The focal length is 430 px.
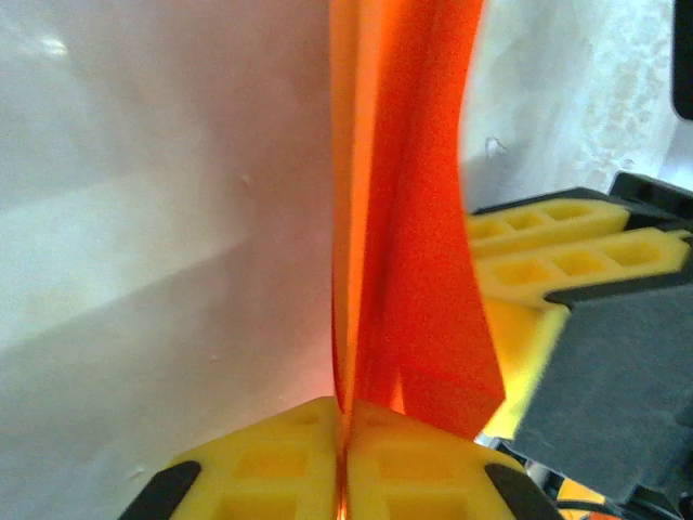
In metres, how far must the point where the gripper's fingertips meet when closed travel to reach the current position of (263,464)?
0.03

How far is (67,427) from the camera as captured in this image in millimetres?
61

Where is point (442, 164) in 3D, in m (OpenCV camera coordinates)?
(0.021, -0.020, 0.085)

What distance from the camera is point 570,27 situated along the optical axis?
0.14 meters

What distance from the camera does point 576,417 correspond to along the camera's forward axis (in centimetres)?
8.6

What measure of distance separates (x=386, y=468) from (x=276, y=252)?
0.04 meters

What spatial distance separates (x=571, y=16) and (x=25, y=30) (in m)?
0.16

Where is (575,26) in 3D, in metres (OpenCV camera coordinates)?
(0.083, -0.083, 0.147)

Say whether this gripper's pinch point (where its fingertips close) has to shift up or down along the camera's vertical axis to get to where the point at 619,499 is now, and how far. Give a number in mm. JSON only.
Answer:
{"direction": "down", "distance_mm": 19}

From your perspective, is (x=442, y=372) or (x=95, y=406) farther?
(x=442, y=372)

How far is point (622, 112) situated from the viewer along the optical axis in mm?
241

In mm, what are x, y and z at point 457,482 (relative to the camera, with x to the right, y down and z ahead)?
(17, 31, 60)

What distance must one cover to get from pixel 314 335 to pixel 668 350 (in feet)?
0.23

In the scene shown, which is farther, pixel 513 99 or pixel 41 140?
pixel 513 99

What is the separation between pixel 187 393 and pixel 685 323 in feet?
0.30

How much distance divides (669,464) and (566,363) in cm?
4.5

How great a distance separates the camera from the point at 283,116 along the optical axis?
0.07m

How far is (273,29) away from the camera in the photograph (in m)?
0.06

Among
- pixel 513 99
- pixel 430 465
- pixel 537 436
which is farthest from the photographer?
pixel 513 99

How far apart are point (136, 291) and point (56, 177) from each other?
19 millimetres

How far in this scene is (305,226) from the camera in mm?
83

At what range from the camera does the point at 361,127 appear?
61 mm

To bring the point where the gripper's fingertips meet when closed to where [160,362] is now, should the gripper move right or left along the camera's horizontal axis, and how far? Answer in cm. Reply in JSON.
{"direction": "left", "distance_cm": 3.0}

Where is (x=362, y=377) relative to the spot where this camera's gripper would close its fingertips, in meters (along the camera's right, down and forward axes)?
(0.004, -0.008, 0.003)

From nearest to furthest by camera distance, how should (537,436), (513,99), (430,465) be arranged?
(430,465), (537,436), (513,99)

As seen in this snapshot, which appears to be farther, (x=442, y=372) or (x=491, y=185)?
(x=491, y=185)

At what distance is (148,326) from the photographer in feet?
0.21
